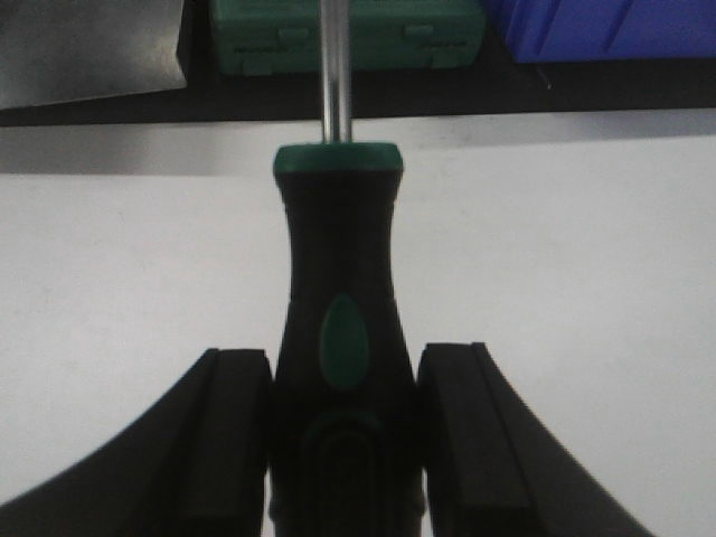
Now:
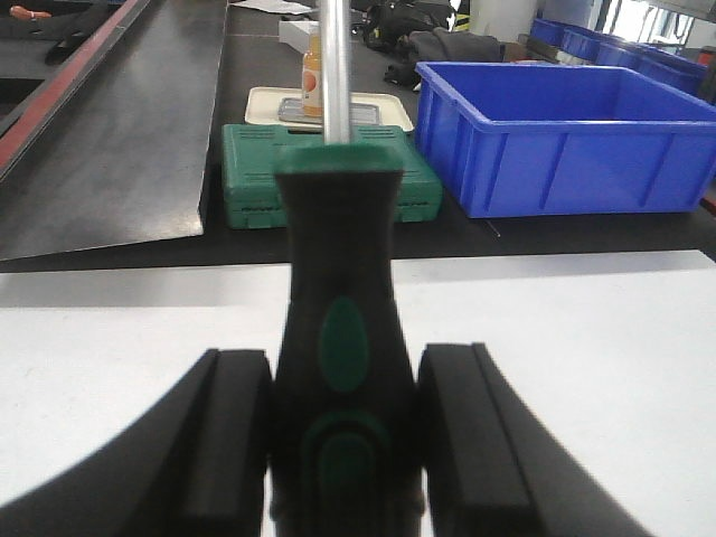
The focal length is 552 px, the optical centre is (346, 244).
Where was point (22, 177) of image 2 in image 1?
out of view
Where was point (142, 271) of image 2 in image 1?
[121, 128]
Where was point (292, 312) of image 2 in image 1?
on the gripper
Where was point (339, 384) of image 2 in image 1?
moved
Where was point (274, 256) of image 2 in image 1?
[276, 111]
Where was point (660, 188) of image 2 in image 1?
out of view
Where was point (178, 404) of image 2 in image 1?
on the gripper
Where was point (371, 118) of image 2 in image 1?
out of view
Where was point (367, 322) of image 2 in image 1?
moved
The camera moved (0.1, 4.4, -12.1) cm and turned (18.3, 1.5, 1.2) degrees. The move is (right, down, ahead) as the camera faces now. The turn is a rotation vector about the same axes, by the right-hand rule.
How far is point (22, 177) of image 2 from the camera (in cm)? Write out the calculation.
Match in image 1: out of view, so can't triangulate
Depth by eye: about 88.7 cm
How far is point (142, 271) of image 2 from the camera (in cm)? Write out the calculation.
Match in image 1: (121, 128)
Lens distortion: small
Without the rotation = (121, 128) rotated by (-18.3, -1.5, -1.2) degrees = (107, 311)
Parallax in y = 311 - 271 = 40 px
Pixels from centre = 311 - 244 = 67 px
Depth = (focal length * move down - pixels from centre * move ahead) / parallax = (552 * 4.4 - 67 * (-12.1)) / 40 = (2428.8 - (-810.7)) / 40 = 3239.5 / 40 = 81.0 cm
